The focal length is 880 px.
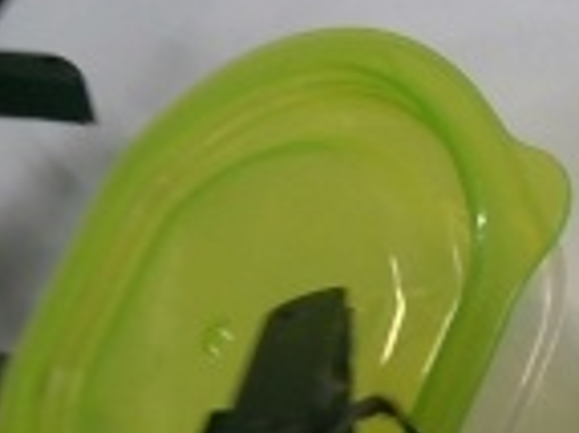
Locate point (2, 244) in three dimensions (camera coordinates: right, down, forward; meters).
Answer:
(-0.104, 0.011, 0.339)

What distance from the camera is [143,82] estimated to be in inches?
12.70

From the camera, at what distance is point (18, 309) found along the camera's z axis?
1.017 ft

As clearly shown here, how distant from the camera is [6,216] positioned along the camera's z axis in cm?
34.8

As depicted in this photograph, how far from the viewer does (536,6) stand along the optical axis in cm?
20.6

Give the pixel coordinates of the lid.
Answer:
(540,200)

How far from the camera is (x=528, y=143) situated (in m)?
0.189

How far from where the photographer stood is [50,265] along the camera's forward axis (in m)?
0.308

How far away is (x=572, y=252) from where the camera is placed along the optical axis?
0.168 m

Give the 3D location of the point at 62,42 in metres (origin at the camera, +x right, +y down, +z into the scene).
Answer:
(-0.091, -0.070, 0.384)

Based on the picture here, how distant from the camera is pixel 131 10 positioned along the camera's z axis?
0.355m

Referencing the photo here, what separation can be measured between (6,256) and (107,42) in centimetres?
9.1
